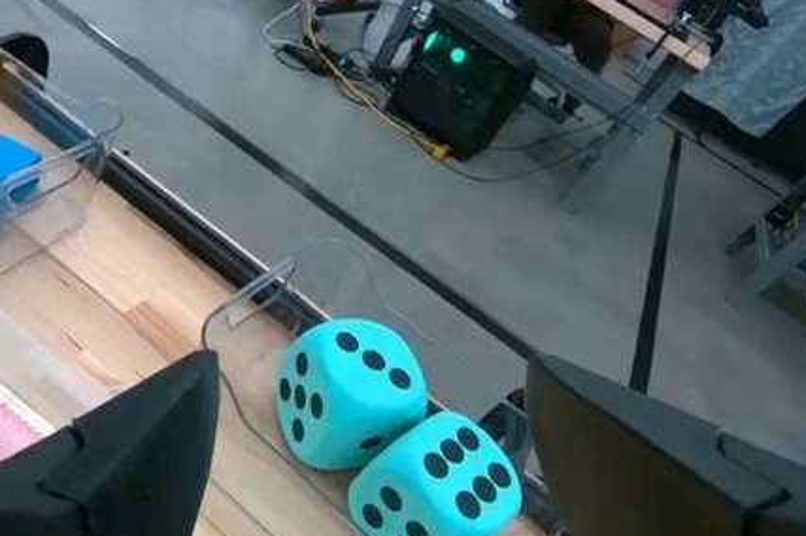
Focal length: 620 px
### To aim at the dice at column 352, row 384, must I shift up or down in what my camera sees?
Shift down.

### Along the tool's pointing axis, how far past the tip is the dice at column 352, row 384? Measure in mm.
250mm more.

